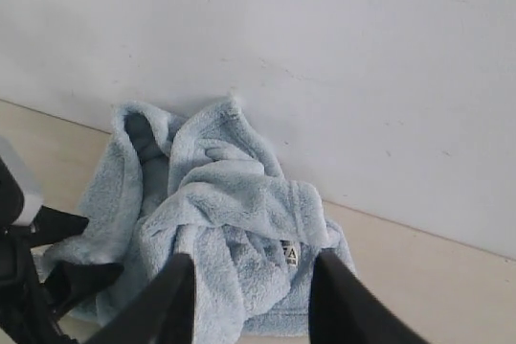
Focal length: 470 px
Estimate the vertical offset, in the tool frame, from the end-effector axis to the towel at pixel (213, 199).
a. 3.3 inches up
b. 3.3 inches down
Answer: b
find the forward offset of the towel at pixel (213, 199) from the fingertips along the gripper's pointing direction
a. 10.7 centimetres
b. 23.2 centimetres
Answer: b
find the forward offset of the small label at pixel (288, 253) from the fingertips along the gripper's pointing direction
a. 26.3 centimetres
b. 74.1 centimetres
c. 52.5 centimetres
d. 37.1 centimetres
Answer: a
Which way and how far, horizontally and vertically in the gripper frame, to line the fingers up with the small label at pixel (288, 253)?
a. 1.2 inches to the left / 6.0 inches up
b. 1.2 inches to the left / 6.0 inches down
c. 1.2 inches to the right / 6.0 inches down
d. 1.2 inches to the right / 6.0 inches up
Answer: c
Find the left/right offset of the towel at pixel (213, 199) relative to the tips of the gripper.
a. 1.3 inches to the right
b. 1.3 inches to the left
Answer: b
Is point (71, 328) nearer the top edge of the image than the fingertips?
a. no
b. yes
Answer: a
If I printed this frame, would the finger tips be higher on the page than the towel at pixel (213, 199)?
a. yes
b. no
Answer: b
